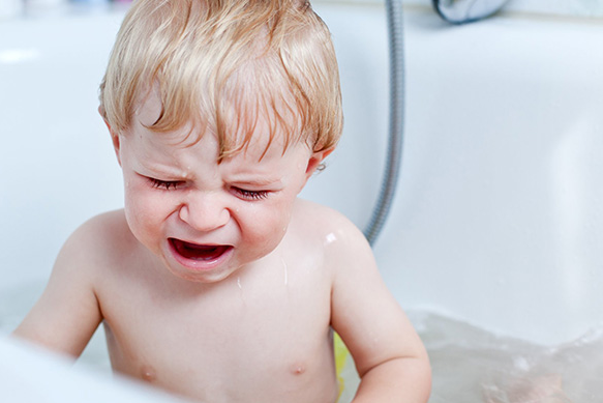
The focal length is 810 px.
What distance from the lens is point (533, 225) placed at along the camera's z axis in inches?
38.3

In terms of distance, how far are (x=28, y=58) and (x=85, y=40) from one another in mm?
89

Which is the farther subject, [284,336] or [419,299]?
[419,299]

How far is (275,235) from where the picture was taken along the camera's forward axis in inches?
25.7

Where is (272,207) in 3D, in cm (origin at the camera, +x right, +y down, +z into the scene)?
(-2, 0, 63)

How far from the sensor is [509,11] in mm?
1097

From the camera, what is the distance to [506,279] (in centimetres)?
100

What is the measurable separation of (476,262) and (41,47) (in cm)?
67

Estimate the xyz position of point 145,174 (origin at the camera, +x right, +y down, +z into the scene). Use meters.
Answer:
(-0.12, -0.02, 0.61)

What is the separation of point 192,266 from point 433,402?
0.36 metres

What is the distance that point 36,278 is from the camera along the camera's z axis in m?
1.13

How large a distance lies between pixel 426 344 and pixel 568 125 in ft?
1.03

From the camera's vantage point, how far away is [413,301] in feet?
3.56

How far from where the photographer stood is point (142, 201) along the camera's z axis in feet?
2.03

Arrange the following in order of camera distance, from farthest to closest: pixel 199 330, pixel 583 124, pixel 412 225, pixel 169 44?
pixel 412 225, pixel 583 124, pixel 199 330, pixel 169 44

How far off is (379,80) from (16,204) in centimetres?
53

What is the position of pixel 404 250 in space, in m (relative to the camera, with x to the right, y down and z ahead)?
(0.14, 0.07, 1.11)

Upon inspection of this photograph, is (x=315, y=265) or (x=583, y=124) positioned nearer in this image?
(x=315, y=265)

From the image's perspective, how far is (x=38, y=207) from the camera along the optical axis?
44.1 inches

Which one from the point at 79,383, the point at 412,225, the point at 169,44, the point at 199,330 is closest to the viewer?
the point at 79,383

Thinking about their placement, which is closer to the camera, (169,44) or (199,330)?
(169,44)

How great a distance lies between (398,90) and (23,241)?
55cm

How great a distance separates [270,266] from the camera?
0.76m
